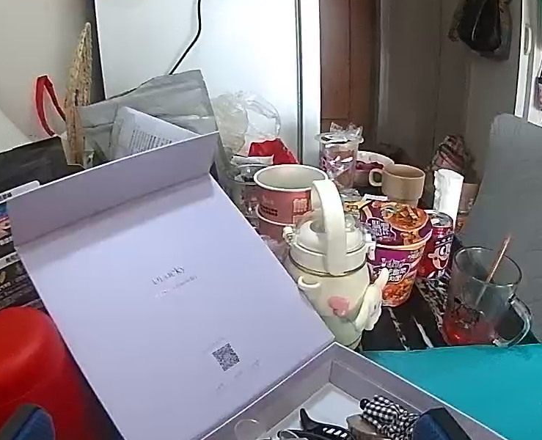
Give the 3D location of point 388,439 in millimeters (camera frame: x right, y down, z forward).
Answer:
(103, 181, 340)

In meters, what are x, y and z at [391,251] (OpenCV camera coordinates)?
(0.146, 0.035, 0.534)

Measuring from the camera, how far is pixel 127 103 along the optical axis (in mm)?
589

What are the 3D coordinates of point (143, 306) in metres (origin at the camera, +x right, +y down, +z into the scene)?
(-0.107, 0.071, 0.363)

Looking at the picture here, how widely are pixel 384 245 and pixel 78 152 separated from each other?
447mm

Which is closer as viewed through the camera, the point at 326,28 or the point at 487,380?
the point at 487,380

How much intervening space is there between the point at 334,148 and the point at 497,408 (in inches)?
22.23

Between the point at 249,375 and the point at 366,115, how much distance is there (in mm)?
3857

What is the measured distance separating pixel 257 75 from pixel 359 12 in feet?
10.121

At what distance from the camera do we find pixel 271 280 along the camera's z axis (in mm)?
432

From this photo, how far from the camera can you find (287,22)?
955 millimetres

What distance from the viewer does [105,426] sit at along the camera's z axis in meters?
0.340

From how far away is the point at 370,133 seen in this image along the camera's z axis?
399.1 centimetres

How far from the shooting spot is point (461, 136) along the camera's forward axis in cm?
249.2

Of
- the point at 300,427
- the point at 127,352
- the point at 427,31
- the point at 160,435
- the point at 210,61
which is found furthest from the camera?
the point at 427,31

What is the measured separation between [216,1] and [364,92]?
3.177 metres

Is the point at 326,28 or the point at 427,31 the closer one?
the point at 427,31

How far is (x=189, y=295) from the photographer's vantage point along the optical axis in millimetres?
386

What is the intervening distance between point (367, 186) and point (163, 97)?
50.0 cm

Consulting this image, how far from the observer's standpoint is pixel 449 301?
19.60 inches

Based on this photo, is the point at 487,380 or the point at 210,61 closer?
the point at 487,380

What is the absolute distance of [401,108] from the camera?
136.64 inches

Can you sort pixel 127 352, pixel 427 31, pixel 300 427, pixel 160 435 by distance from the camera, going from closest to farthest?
pixel 160 435 → pixel 127 352 → pixel 300 427 → pixel 427 31
